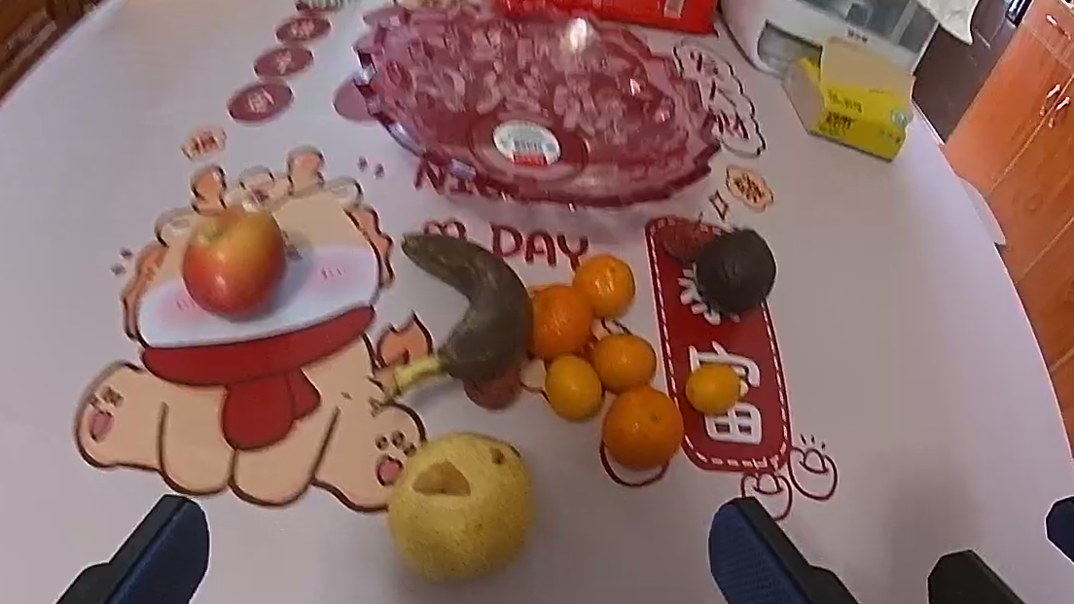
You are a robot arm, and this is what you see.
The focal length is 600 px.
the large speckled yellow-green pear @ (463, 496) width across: 64 mm.
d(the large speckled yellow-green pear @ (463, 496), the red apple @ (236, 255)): 181 mm.
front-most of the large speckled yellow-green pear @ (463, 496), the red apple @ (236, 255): The large speckled yellow-green pear.
